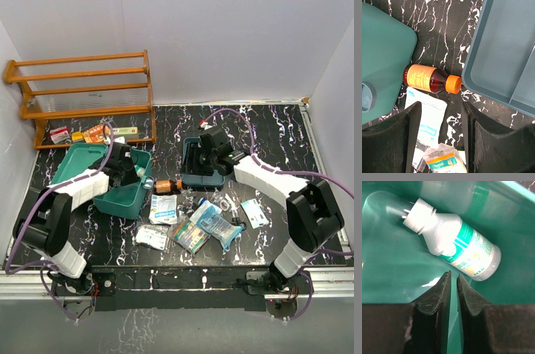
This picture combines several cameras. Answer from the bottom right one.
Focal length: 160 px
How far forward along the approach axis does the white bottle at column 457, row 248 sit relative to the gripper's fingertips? Approx. 0.019 meters.
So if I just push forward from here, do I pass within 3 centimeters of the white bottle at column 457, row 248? Yes.
